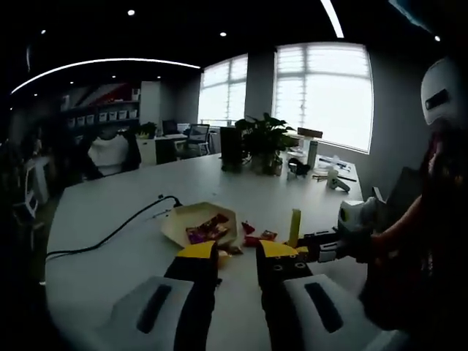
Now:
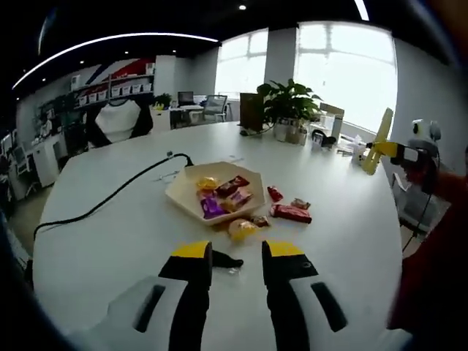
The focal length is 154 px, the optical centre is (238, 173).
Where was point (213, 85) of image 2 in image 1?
[196, 112]
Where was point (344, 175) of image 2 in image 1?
[317, 202]
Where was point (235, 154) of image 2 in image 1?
[216, 191]
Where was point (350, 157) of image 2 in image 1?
[325, 182]
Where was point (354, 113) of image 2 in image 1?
[332, 133]
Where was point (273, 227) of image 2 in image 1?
[245, 254]
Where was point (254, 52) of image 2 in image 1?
[235, 78]
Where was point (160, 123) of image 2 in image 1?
[146, 153]
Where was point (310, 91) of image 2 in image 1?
[284, 122]
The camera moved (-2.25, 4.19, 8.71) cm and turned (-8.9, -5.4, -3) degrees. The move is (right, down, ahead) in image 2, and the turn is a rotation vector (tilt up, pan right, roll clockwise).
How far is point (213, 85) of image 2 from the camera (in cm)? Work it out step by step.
In image 1: (196, 112)
Lens distortion: too large to triangulate
Estimated depth ≈ 368.3 cm
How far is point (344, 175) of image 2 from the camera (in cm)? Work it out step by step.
In image 1: (317, 202)
Lens distortion: too large to triangulate
Estimated depth ≈ 48.8 cm
